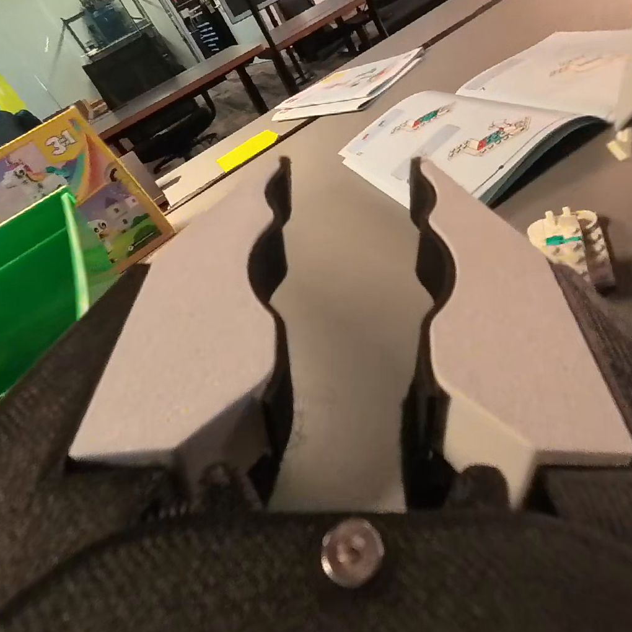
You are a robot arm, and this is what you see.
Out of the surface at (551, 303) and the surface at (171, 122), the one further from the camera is the surface at (171, 122).
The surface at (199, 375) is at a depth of 7.8 cm.
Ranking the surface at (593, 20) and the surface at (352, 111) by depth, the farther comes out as the surface at (352, 111).
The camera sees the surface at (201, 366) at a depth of 7.9 cm.
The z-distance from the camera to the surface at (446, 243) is 9.7 cm.
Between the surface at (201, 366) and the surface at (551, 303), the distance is 5.8 cm.
